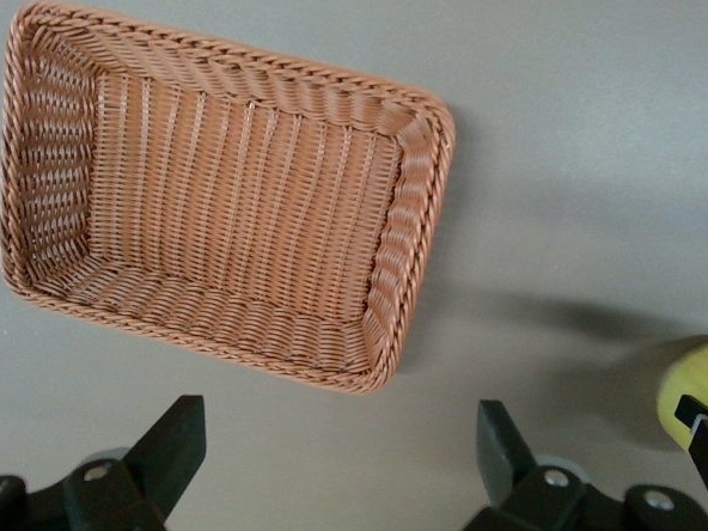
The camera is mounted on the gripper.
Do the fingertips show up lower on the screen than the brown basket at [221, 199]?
yes

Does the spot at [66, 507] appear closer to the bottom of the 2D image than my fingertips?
yes

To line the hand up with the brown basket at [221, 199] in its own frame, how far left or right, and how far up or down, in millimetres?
left: 124 millimetres / up: 85 millimetres

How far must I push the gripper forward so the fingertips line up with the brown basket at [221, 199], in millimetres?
259 millimetres

